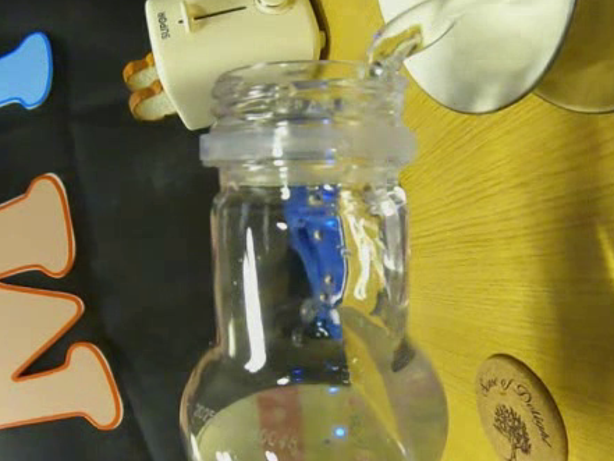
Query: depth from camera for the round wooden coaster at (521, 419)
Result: approx. 211 mm
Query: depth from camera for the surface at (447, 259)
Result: approx. 265 mm
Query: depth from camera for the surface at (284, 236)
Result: approx. 76 mm
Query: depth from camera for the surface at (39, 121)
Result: approx. 512 mm
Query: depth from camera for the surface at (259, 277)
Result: approx. 78 mm
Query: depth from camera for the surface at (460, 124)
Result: approx. 213 mm
